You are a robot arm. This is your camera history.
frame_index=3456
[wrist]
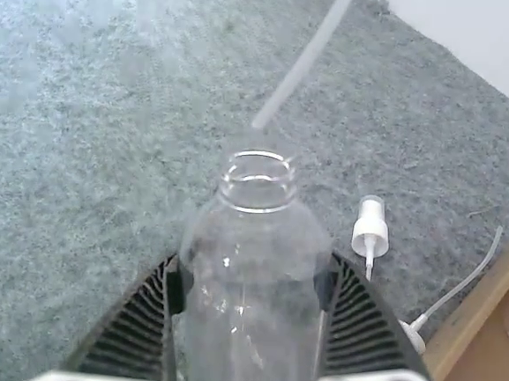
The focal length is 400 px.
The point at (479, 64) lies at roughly 413 millimetres from the camera.
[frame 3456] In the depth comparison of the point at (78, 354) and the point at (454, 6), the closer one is the point at (78, 354).
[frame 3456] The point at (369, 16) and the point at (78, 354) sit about 471 millimetres from each other.
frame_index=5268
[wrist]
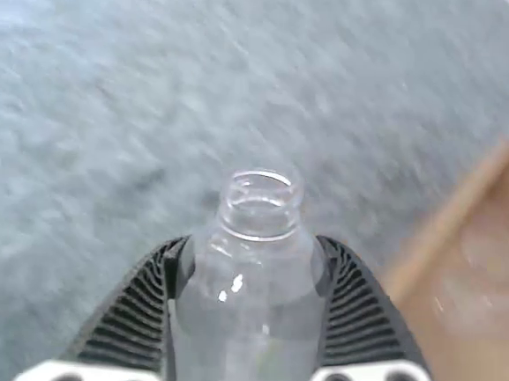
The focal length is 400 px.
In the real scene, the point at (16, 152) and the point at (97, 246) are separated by 82 millimetres, point to point.
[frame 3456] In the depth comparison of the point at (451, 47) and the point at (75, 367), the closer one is the point at (75, 367).
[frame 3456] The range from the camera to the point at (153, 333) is 87 millimetres.
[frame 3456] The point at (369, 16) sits 454 millimetres from the camera.
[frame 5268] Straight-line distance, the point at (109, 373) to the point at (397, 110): 305 millimetres.
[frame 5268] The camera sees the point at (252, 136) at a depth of 288 millimetres.
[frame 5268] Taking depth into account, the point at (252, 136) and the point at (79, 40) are 145 millimetres apart.
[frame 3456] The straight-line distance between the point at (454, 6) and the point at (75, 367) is 477 millimetres.
